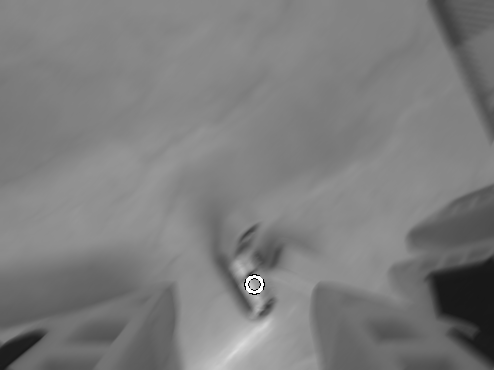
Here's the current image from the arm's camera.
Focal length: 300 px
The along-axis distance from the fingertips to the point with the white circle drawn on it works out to 4.5 inches.
